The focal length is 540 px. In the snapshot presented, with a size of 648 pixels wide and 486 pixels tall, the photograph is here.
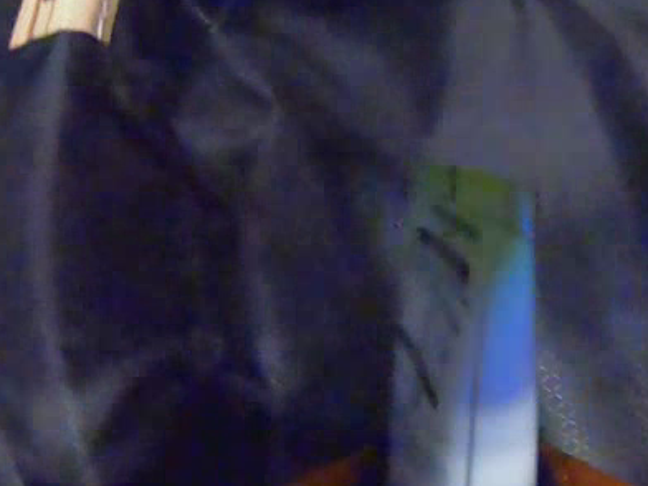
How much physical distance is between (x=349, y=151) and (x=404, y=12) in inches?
2.48

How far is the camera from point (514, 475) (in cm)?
9.2

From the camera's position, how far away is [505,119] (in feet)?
0.568

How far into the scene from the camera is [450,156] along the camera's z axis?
0.175m

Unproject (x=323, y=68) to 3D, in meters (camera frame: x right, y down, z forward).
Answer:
(-0.003, -0.071, 0.187)

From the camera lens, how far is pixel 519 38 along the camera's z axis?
0.174m

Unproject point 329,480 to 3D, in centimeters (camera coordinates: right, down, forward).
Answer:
(-0.2, 6.8, 12.4)

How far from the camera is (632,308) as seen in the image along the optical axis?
0.529 ft

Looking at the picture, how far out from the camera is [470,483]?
0.091 metres

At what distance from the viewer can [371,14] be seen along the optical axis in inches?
7.21

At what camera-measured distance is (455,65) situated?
6.95 inches

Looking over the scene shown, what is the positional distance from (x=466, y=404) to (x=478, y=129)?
11.5 cm

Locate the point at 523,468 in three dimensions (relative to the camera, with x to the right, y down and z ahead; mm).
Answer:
(37, 52, 94)

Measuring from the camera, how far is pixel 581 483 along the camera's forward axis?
10.4cm

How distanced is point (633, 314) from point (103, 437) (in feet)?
0.562

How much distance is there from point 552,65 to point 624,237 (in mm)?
76

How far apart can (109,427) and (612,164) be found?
18.5cm
